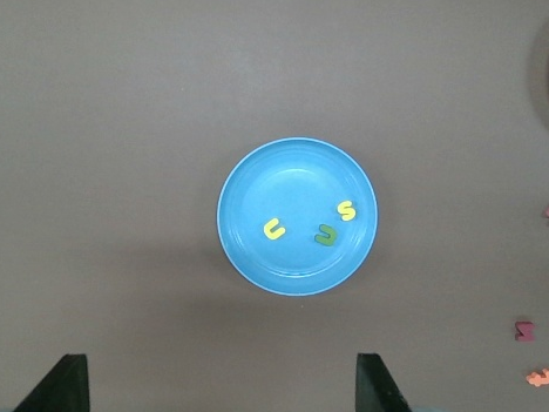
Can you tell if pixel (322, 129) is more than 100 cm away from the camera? no
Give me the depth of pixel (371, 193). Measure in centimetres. Pixel (371, 193) sits 55.9 cm from the camera.
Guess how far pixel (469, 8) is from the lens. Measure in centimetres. From where the picture was taken, pixel (469, 8) is about 56.2 cm away.
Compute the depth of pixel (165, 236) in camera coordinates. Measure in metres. The distance from the camera to pixel (165, 236) is 0.583 m.
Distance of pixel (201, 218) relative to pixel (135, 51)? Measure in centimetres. Going straight from pixel (135, 51) to pixel (201, 218) covers 22.6 cm.
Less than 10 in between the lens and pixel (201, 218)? no
